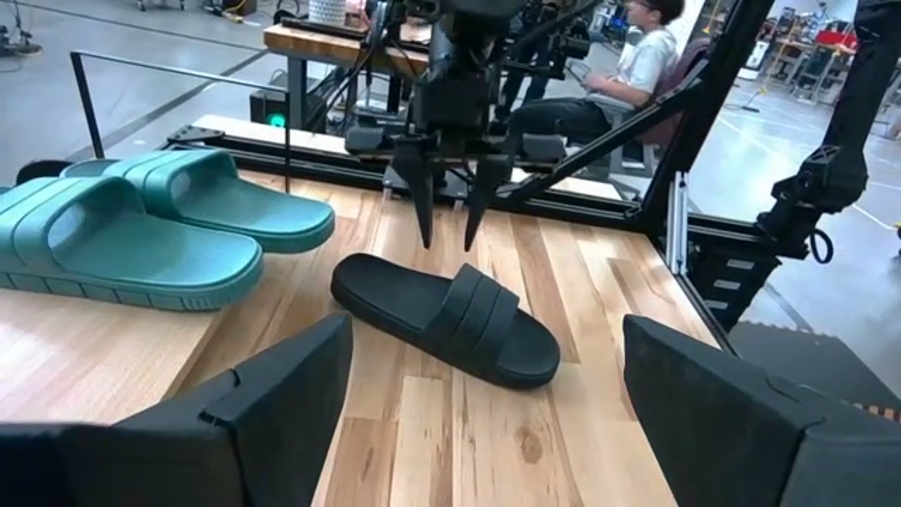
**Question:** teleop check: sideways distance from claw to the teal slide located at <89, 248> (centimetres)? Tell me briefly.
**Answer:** Close to 30.1 centimetres left.

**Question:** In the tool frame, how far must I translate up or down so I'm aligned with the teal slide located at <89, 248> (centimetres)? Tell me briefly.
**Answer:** Go 6.1 centimetres down.

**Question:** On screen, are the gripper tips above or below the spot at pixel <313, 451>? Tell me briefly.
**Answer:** The gripper tips appear above the spot at pixel <313, 451> in the image.

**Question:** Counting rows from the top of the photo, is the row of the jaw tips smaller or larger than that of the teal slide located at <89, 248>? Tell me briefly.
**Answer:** The row number is larger for the jaw tips.

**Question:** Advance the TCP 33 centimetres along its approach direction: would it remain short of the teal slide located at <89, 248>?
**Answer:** no

